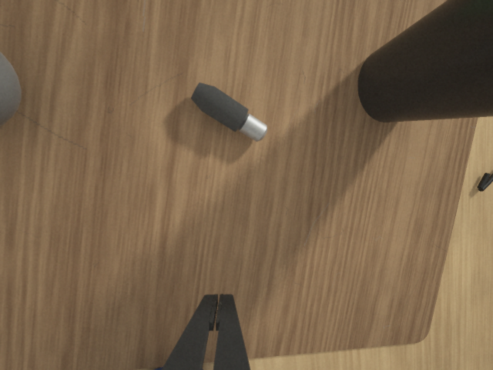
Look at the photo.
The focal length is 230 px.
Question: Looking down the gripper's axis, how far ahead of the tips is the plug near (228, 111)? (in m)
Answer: Roughly 0.019 m

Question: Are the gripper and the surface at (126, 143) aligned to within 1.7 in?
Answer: No

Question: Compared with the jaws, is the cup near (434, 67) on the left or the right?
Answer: Right

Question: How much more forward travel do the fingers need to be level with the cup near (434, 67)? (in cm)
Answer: Roughly 0.6 cm

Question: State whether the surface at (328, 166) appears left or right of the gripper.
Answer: Right

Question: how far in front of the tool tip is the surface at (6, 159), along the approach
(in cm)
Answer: Roughly 0.8 cm

